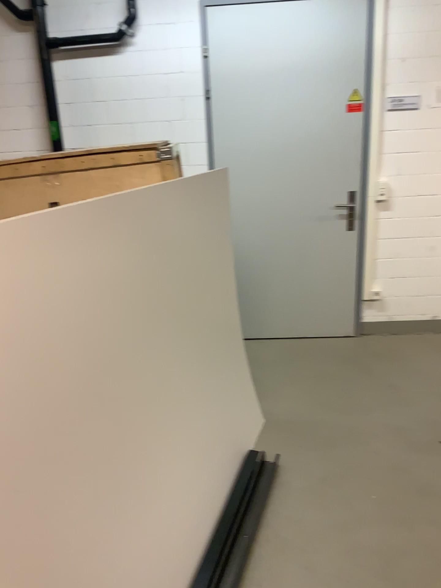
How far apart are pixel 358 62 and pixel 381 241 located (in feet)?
3.98

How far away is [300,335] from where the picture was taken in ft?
12.3

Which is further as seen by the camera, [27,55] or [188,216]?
[27,55]

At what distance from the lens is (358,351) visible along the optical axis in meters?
3.48

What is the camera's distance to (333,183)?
3400mm

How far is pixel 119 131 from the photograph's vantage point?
3375mm

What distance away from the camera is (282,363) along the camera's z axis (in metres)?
3.37

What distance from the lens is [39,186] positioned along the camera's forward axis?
1887 mm

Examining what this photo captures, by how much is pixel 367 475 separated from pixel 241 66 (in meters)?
2.56

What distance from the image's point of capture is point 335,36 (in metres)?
3.12

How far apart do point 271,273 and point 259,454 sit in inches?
61.4

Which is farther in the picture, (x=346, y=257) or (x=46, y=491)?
(x=346, y=257)

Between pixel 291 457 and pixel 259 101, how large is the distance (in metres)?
2.25

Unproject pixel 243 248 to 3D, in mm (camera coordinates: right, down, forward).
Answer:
(176, -290, 3572)

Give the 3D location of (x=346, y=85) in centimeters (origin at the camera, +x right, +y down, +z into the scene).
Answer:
(84, -133, 320)

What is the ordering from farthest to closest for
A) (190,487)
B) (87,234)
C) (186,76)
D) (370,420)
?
(186,76) → (370,420) → (190,487) → (87,234)

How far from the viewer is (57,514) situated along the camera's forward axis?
125cm

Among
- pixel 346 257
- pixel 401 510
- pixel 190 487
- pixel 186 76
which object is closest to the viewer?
pixel 190 487

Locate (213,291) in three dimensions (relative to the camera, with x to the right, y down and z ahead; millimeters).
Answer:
(-27, 19, 2258)

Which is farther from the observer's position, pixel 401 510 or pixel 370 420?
pixel 370 420

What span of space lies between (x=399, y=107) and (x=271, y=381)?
200 centimetres

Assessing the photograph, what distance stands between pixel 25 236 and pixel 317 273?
8.82 ft

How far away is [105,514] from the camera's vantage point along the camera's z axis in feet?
4.65
